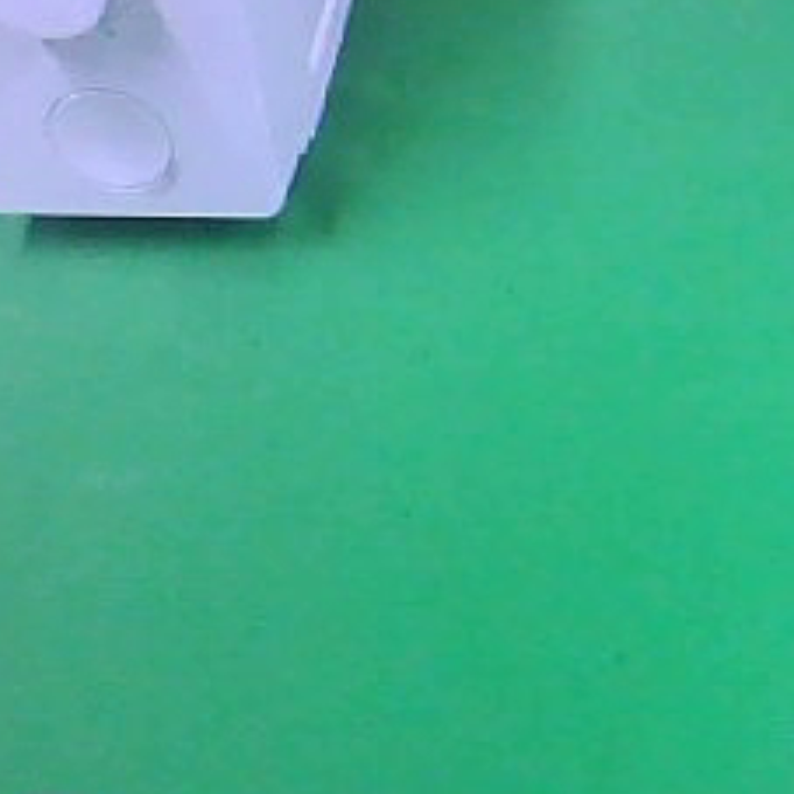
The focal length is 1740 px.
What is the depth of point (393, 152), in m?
0.56
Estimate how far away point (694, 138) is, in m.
0.56
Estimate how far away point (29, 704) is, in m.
0.42
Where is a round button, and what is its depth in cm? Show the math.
Location: (106, 134)
Edges: (69, 96), (158, 185)
Span in pixels = √((158 − 69)² + (185 − 96)²) = 126 px
Real span ≈ 3.4 cm
Distance = focal length × real span / span in pixels = 1740 × 3.4 / 126 = 47.0 cm
